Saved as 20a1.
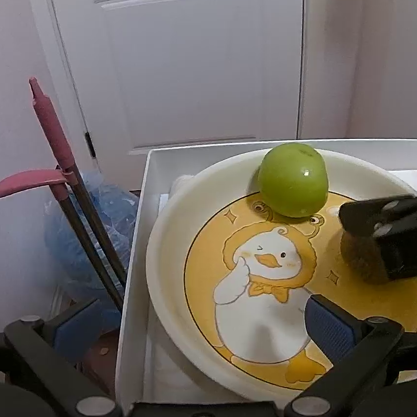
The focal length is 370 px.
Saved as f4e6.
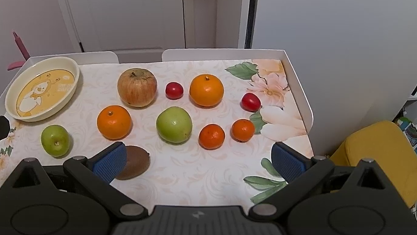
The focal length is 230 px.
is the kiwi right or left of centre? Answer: Left.
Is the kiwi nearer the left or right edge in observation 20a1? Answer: Right.
